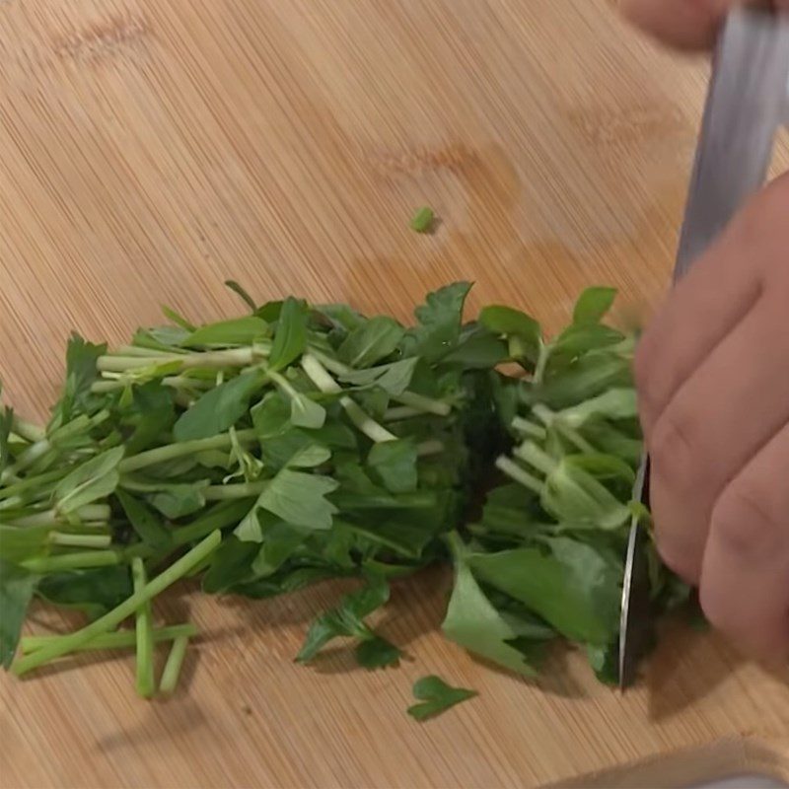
From the lens, point (x=147, y=30) is about 52 cm away.
The depth of the small leaf fragment at (x=436, y=697) is 46 cm.
From the look of it, the cut stem piece at (x=120, y=609) is 46 cm from the camera.
The cut stem piece at (x=120, y=609) and the small leaf fragment at (x=436, y=697) are 8 cm apart.
